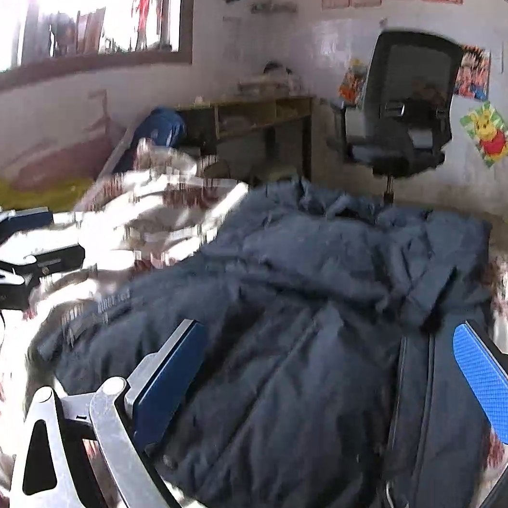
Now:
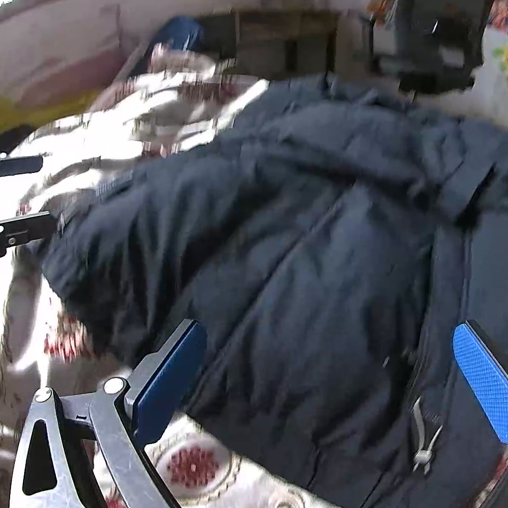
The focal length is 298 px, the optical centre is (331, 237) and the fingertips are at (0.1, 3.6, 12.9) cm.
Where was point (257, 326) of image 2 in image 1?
[252, 435]
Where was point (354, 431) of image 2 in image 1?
out of view
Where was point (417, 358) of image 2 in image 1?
[387, 451]
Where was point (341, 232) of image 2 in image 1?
[316, 354]
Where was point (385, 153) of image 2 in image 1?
[354, 274]
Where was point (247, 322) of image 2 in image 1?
[243, 431]
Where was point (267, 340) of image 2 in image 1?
[261, 445]
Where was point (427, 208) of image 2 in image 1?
[393, 320]
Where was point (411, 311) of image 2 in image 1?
[380, 414]
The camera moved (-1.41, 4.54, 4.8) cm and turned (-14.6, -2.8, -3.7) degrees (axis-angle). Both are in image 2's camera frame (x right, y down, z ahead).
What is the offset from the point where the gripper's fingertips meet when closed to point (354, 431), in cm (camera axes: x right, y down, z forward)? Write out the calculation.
Same point in image 1: out of view, so can't triangulate
Depth by eye ~ 17.8 cm
Right of the camera ~ 1.6 cm
Down from the camera ~ 13.7 cm
Offset = (right, down, depth) - fingertips = (1.6, 13.7, 17.8) - (0.1, 3.6, 12.9) = (1.5, 10.1, 4.9) cm
Between the fingers? no
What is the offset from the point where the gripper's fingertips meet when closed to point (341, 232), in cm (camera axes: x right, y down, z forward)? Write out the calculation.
Same point in image 1: (316, 354)
Lens distortion: too large to triangulate
Depth by eye ~ 25.3 cm
Right of the camera = (x - centre x) * depth / focal length = (341 - 331) * 25.3 / 298 = 0.8 cm
Down from the camera = (y - centre y) * depth / focal length = (232 - 237) * 25.3 / 298 = -0.4 cm
Offset = (right, down, depth) - fingertips = (0.8, -0.4, 25.3) - (0.1, 3.6, 12.9) = (0.7, -4.0, 12.4) cm
Between the fingers? no
